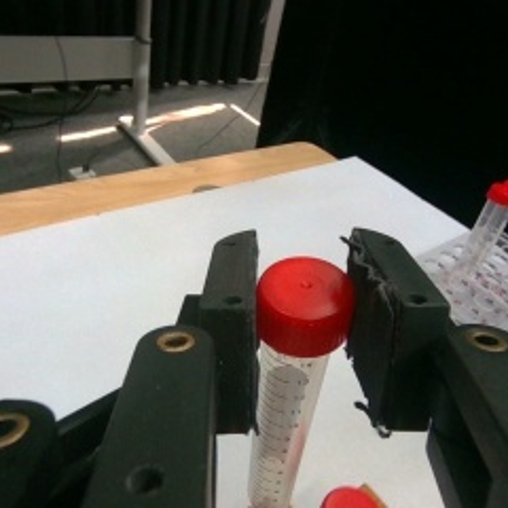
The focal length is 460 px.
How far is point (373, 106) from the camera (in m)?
1.383
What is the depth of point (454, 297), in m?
0.349
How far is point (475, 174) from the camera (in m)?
1.132
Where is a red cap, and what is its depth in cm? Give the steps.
Location: (305, 291)
Opposite edges: (304, 257), (304, 356)
Span in the image = 356 - 257 = 99 px
Actual span ≈ 2.1 cm
Depth = focal length * actual span / span in the image = 460 * 2.1 / 99 = 9.8 cm
